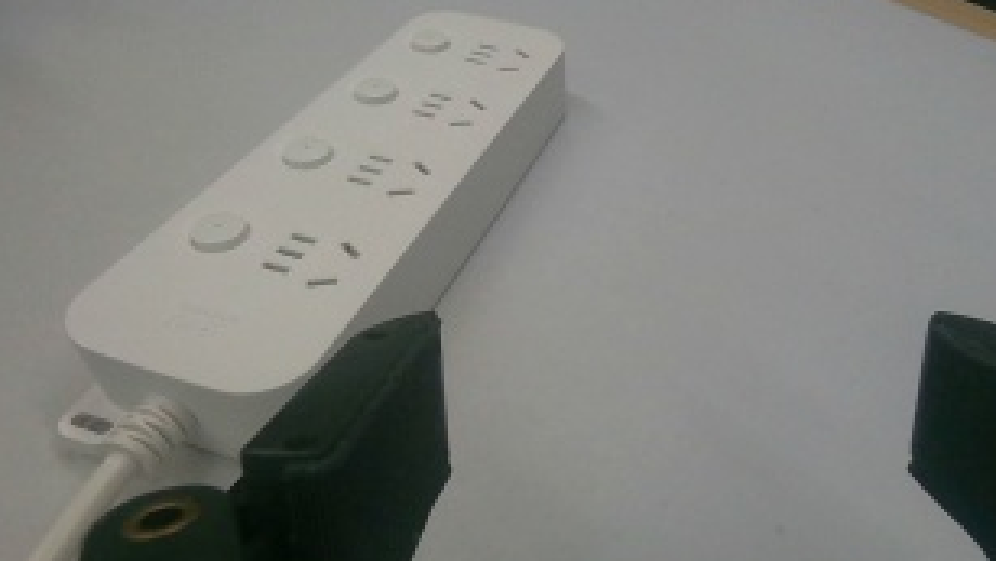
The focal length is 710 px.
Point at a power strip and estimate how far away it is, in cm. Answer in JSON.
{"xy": [319, 248], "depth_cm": 19.7}
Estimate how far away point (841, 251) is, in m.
0.266
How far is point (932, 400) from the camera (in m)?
0.094
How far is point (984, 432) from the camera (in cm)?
8.5
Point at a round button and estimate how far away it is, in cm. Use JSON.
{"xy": [218, 231], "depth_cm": 19.5}
